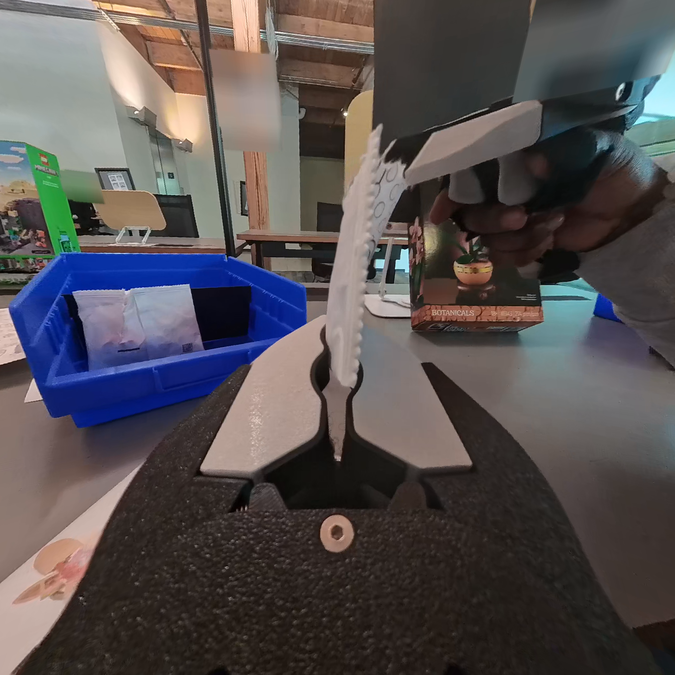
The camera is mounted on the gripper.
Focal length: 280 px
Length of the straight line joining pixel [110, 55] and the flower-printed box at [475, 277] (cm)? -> ~559.4 centimetres
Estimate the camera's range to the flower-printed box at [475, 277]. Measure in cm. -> ~43.6 centimetres
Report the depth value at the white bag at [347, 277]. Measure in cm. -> ~8.4 centimetres
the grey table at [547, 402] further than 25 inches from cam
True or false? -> false
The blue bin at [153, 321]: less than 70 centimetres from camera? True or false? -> true
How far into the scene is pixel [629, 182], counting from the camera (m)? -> ~0.164 metres
